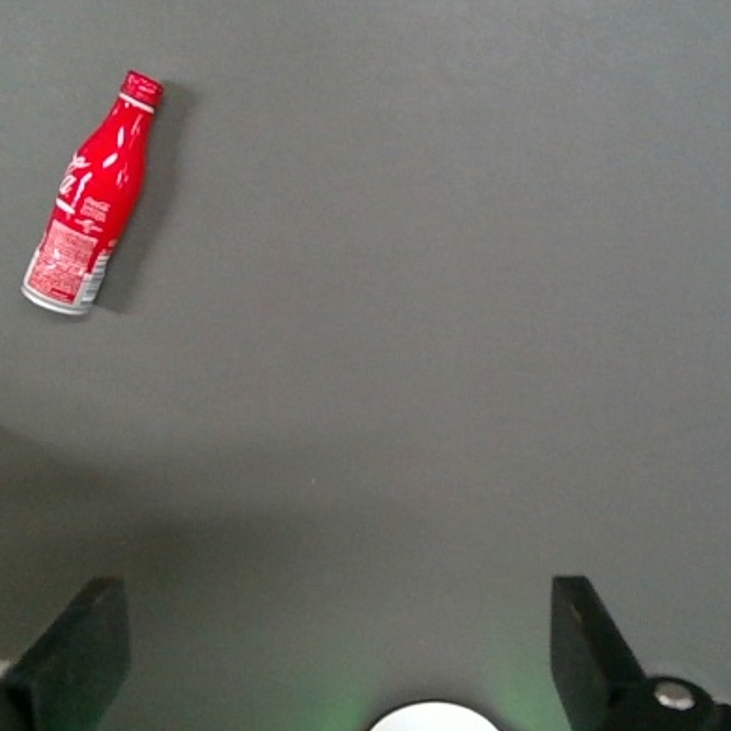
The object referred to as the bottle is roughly 19.4 centimetres long.
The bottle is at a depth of 53.3 centimetres.
